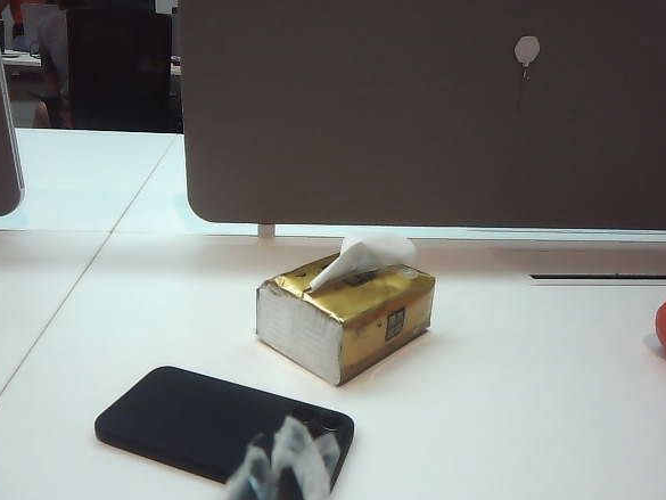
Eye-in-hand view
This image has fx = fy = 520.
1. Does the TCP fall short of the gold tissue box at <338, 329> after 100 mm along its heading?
yes
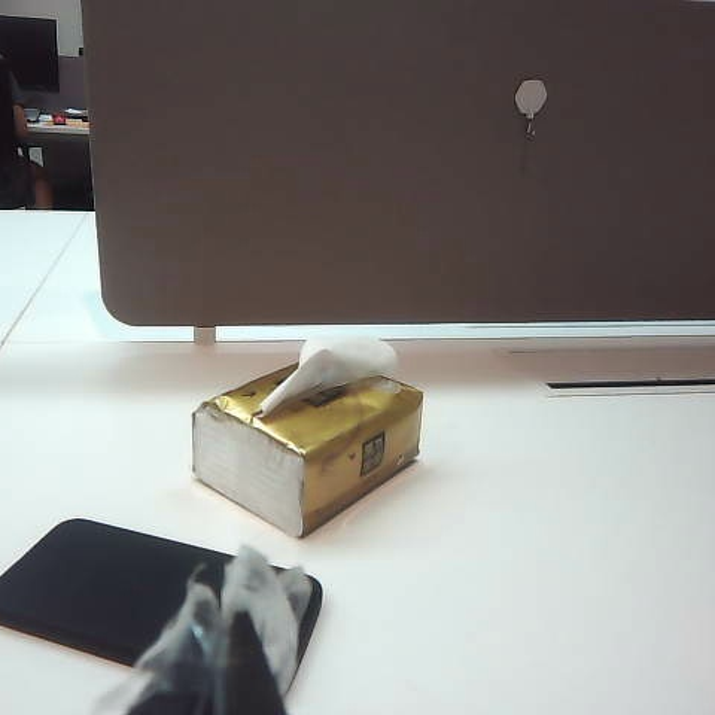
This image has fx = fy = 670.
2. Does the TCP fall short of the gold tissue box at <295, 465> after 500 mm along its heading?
no
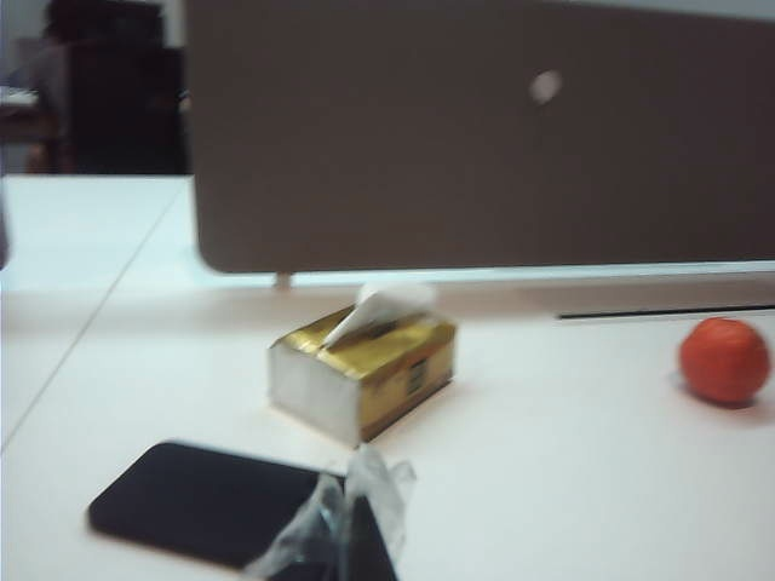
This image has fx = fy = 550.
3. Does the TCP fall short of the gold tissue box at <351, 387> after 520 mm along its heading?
no
